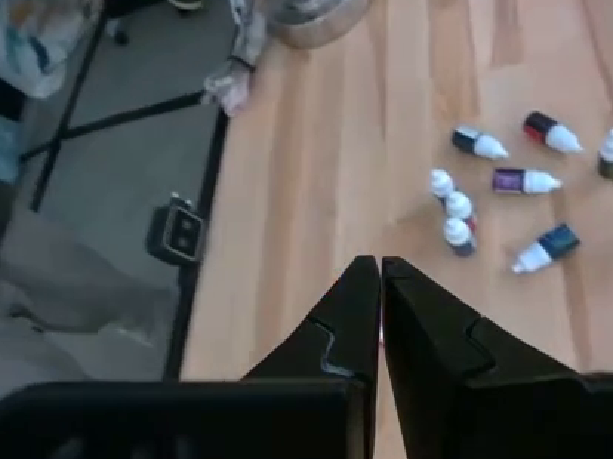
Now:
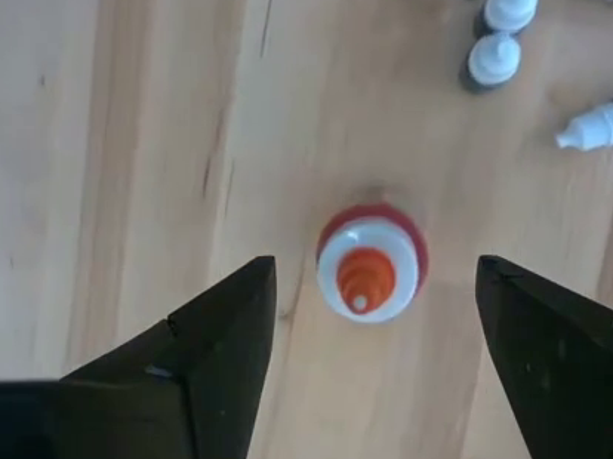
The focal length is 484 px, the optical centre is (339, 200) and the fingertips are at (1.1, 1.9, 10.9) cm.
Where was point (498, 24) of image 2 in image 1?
[451, 214]
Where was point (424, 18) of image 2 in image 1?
[426, 228]
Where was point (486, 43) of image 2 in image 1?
[446, 223]
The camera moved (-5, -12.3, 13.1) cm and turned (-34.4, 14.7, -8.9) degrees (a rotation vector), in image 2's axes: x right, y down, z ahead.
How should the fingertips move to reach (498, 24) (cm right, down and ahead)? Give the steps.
In image 1: (451, 214)
Lens distortion: small
Without the rotation = (451, 214) rotated by (34.4, -14.7, 8.9) degrees = (351, -96)
Shift in x = 351 - 498 = -147 px
Pixels from centre = 351 - 339 = 12 px
Depth = (focal length * move right - pixels from centre * move ahead) / shift = (484 * (-5) - 12 * 13.1) / (-147) = (-2420 - 157.2) / (-147) = -2577.2 / (-147) = 17.5 cm
Right of the camera = (x - centre x) * depth / focal length = (498 - 339) * 17.5 / 484 = 5.7 cm
Down from the camera = (y - centre y) * depth / focal length = (24 - 200) * 17.5 / 484 = -6.4 cm
From the fingertips = (right, down, depth) - fingertips = (5.7, -6.4, 17.5) - (1.1, 1.9, 10.9) = (4.6, -8.3, 6.6) cm
If I closed now, would that point be between the fingertips? no
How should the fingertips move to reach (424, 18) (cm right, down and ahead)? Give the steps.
In image 1: (426, 228)
Lens distortion: small
Without the rotation = (426, 228) rotated by (34.4, -14.7, 8.9) degrees = (321, -85)
Shift in x = 321 - 424 = -103 px
Pixels from centre = 321 - 339 = -18 px
Depth = (focal length * move right - pixels from centre * move ahead) / shift = (484 * (-5) - (-18) * 13.1) / (-103) = (-2420 - (-235.8)) / (-103) = -2184.2 / (-103) = 21.2 cm
Right of the camera = (x - centre x) * depth / focal length = (424 - 339) * 21.2 / 484 = 3.7 cm
Down from the camera = (y - centre y) * depth / focal length = (18 - 200) * 21.2 / 484 = -8.0 cm
From the fingertips = (right, down, depth) - fingertips = (3.7, -8.0, 21.2) - (1.1, 1.9, 10.9) = (2.6, -9.9, 10.3) cm
If I closed now, would that point be between the fingertips? no
